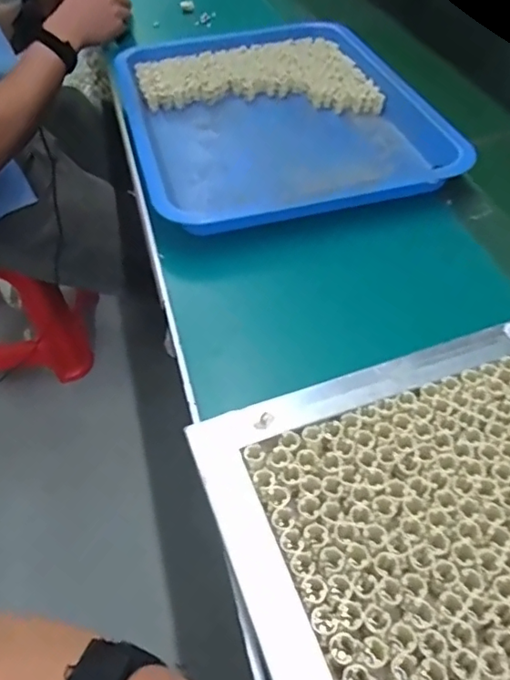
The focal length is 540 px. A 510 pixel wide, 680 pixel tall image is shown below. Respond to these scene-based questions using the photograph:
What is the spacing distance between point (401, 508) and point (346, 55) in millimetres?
680

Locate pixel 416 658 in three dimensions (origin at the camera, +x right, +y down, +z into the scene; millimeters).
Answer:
(84, 165, 282)

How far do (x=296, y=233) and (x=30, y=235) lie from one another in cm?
63.1

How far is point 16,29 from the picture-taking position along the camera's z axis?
3.351ft

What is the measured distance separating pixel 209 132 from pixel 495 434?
0.50 meters

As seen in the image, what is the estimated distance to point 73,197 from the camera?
3.301 ft

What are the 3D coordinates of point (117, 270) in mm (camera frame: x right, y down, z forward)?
(-273, -138, 1075)

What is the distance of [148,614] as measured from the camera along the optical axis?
1055mm

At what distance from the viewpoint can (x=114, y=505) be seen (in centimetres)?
118.9

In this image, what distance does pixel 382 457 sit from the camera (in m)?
0.36

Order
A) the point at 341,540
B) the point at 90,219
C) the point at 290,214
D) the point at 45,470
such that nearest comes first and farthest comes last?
the point at 341,540 < the point at 290,214 < the point at 90,219 < the point at 45,470

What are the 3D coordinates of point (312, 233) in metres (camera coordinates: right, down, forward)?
(0.063, -0.116, 0.596)

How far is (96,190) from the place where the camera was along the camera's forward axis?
1.06 meters

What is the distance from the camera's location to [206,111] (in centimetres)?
72.7

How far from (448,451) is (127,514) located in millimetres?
955

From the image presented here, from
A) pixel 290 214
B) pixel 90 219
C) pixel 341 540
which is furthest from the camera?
pixel 90 219

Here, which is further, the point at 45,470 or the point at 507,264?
the point at 45,470

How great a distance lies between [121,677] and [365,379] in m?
0.25

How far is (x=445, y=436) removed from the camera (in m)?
0.37

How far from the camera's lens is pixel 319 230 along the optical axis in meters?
0.59

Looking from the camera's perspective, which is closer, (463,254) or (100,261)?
(463,254)

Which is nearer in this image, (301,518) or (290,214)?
(301,518)

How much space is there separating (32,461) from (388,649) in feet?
3.78
